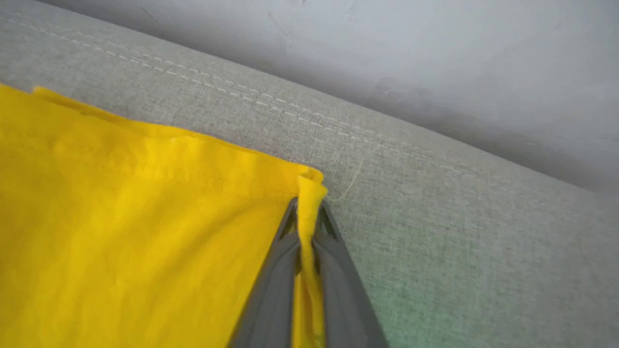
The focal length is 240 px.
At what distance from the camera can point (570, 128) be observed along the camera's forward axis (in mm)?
183

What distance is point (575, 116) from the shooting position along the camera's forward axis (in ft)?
0.56
